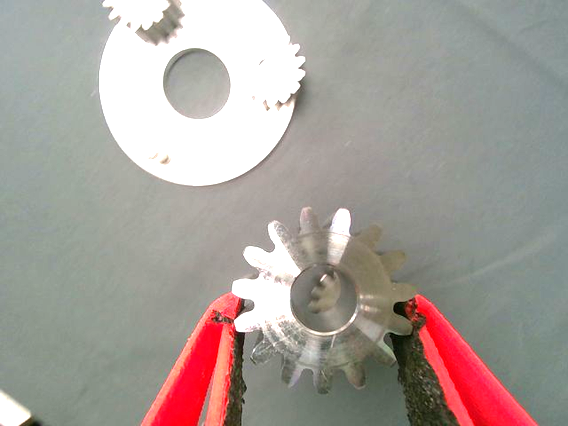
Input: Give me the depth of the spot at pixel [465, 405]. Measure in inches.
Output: That's 2.6in.
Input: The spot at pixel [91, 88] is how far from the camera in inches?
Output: About 9.6in.
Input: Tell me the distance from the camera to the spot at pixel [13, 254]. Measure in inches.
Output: Roughly 10.4in from the viewpoint.
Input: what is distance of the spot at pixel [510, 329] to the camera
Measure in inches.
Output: It's about 9.7in away.
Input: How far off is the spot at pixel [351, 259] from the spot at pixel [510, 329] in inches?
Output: It's about 9.3in.
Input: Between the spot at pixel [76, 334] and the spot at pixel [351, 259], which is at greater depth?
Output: Looks like the spot at pixel [76, 334].
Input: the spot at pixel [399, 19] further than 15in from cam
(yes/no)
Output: No.
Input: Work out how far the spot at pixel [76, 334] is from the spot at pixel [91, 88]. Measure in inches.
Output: Estimated: 7.5in.
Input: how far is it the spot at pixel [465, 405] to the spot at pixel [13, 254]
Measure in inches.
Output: About 12.5in, straight-line.
